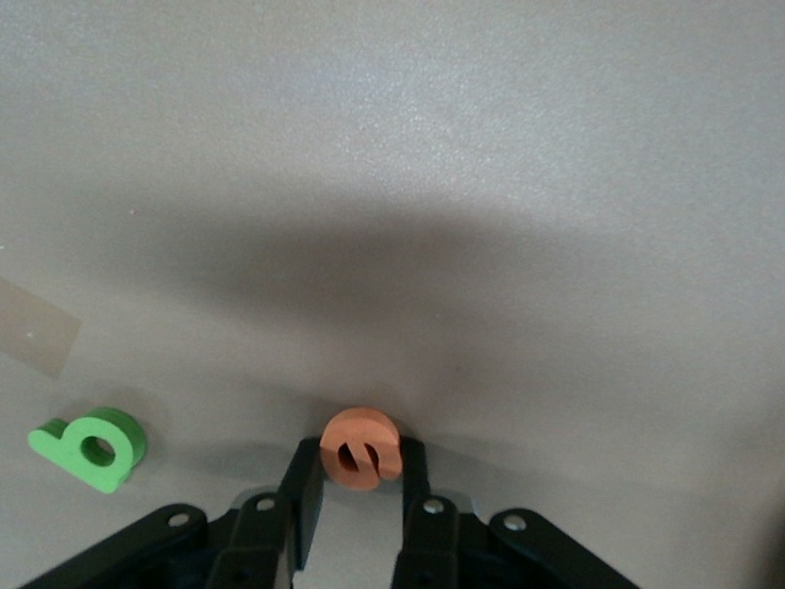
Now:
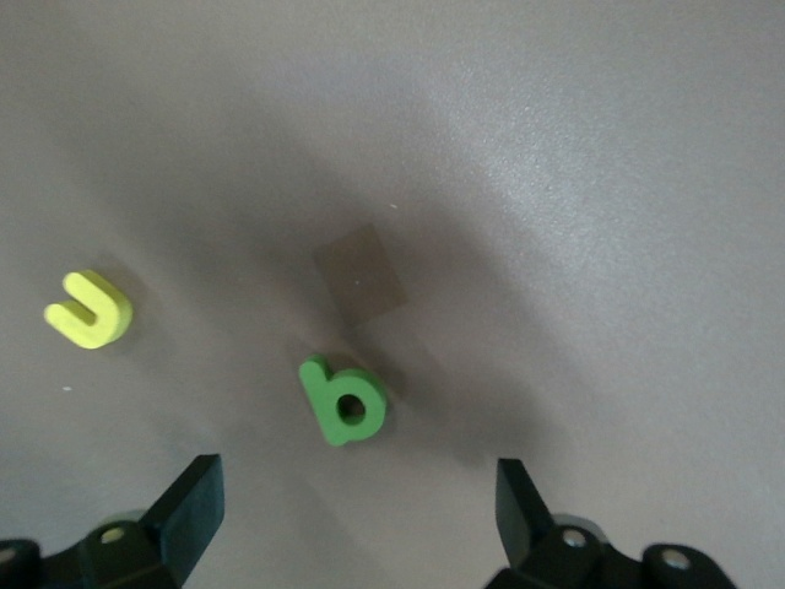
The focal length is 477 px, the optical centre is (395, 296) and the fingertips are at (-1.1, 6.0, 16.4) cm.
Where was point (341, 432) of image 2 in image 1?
[106, 475]
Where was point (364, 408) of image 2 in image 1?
[108, 442]
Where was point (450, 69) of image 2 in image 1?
out of view
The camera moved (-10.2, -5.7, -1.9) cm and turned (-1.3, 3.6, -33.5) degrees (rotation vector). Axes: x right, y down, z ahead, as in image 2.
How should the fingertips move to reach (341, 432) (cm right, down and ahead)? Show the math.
Same point in image 1: (106, 475)
Lens distortion: small
Corrected for the turn = (106, 475) rotated by (1.3, -3.6, 33.5) degrees = (15, 266)
Disparity in x = 15 - 341 = -326 px
Pixels from centre = 15 - 395 = -380 px
Depth = (focal length × move right - pixels from centre × move ahead) / disparity = (477 × (-10.2) - (-380) × (-1.9)) / (-326) = (-4865.4 - 722) / (-326) = -5587.4 / (-326) = 17.1 cm
Right of the camera = (x - centre x) × depth / focal length = (341 - 395) × 17.1 / 477 = -1.9 cm
Down from the camera = (y - centre y) × depth / focal length = (432 - 296) × 17.1 / 477 = 4.9 cm
From the fingertips = (right, down, depth) - fingertips = (-1.9, 4.9, 17.1) - (-1.1, 6.0, 16.4) = (-0.8, -1.1, 0.7) cm
Would closing now pinch that exact spot? maybe
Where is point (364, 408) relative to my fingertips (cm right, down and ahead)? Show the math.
Same point in image 1: (108, 442)
Lens distortion: small
Corrected for the turn = (108, 442) rotated by (1.3, -3.6, 33.5) degrees = (36, 239)
Disparity in x = 36 - 364 = -328 px
Pixels from centre = 36 - 395 = -359 px
Depth = (focal length × move right - pixels from centre × move ahead) / disparity = (477 × (-10.2) - (-359) × (-1.9)) / (-328) = (-4865.4 - 682.1) / (-328) = -5547.5 / (-328) = 16.9 cm
Right of the camera = (x - centre x) × depth / focal length = (364 - 395) × 16.9 / 477 = -1.1 cm
Down from the camera = (y - centre y) × depth / focal length = (408 - 296) × 16.9 / 477 = 4.0 cm
From the fingertips = (right, down, depth) - fingertips = (-1.1, 4.0, 16.9) - (-1.1, 6.0, 16.4) = (0.0, -2.0, 0.5) cm
Would closing now pinch that exact spot? no
